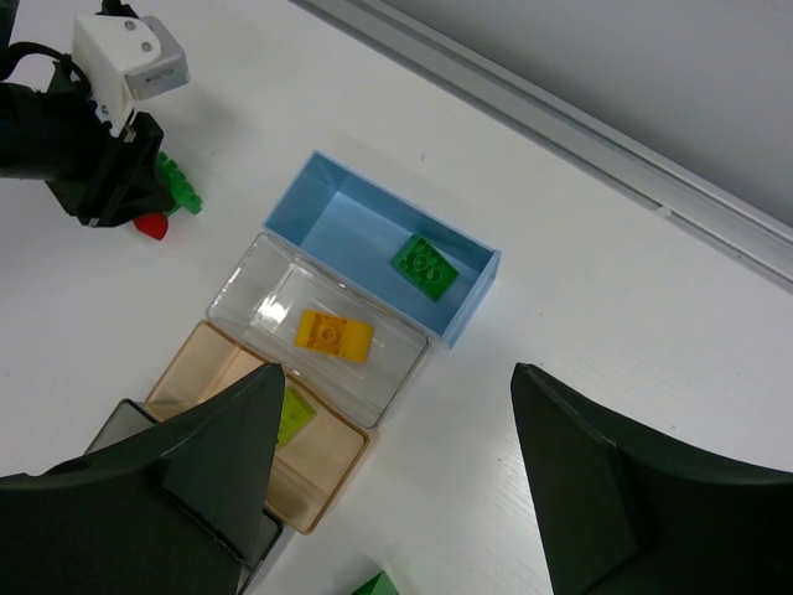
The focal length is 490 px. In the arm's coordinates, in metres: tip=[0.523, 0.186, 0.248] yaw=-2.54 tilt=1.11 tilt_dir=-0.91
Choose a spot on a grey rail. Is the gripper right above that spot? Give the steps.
Grey rail: at (596, 136)
Spot straight below the gripper: (441, 407)
Gap right in the picture: about 0.149 m
Gap up in the picture: about 0.241 m
Picture right, in the arm's axes = (cos(yaw), sin(yaw)) = (cos(-2.54), sin(-2.54)) = (-0.824, -0.566)
Picture up, in the arm's axes = (-sin(yaw), cos(yaw)) = (0.566, -0.824)
Move = gap right * picture right + gap up * picture up = 0.149 * (-0.824, -0.566) + 0.241 * (0.566, -0.824) = (0.014, -0.283) m
Goal = tip + move = (0.523, 0.186) + (0.014, -0.283) = (0.537, -0.097) m
Length of the move = sqrt(0.014^2 + (-0.283)^2) = 0.283 m
Lined up (within 0.02 m)? 0.283 >= 0.02, so no
